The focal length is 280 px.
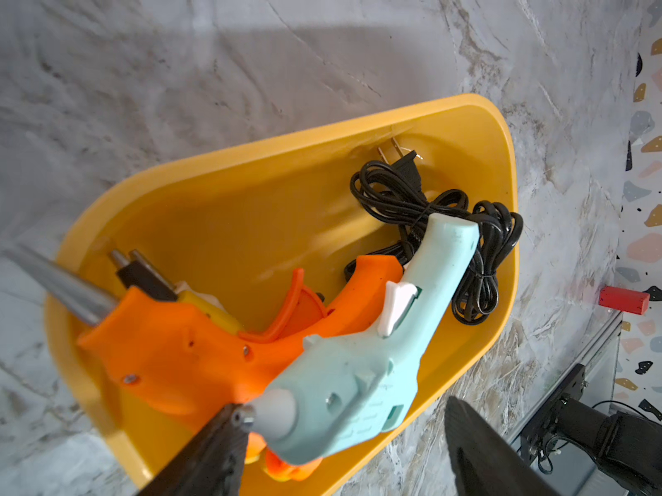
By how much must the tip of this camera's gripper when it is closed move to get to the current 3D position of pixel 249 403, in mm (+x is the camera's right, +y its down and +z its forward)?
(-33, -5, 1)

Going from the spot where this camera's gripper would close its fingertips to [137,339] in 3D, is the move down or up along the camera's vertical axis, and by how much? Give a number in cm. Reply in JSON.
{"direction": "up", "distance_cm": 2.9}

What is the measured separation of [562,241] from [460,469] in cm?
41.9

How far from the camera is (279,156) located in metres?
0.11

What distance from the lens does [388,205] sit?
178mm

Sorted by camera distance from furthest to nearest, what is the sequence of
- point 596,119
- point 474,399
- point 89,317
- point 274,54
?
point 596,119 → point 474,399 → point 274,54 → point 89,317

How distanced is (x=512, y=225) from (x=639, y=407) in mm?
830

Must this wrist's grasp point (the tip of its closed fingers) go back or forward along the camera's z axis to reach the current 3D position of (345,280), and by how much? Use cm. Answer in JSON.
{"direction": "forward", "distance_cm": 11.0}

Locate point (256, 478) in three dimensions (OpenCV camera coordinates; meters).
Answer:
(-0.038, 0.112, 0.142)

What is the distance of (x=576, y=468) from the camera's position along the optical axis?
0.57 meters

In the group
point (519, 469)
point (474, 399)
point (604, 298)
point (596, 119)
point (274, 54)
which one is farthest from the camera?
point (604, 298)

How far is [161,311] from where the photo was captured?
0.280 ft

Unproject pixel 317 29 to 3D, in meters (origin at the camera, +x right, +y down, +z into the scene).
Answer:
(-0.008, -0.122, 0.172)

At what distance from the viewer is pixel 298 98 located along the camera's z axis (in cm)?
17.2

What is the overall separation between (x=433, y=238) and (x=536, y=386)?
42.3cm

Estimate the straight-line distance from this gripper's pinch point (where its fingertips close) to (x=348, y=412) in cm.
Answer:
0.5

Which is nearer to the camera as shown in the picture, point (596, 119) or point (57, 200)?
point (57, 200)

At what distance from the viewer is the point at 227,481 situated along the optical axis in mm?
82

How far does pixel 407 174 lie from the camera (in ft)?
0.61

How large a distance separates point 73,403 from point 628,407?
1.01 m

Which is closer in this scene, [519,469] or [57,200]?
[519,469]

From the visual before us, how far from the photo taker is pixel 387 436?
159 mm

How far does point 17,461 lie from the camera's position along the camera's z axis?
133 millimetres

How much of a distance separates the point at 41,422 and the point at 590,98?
1.940 feet

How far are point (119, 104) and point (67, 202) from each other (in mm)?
47

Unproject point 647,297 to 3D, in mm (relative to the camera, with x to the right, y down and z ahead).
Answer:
(538, 78, 439)
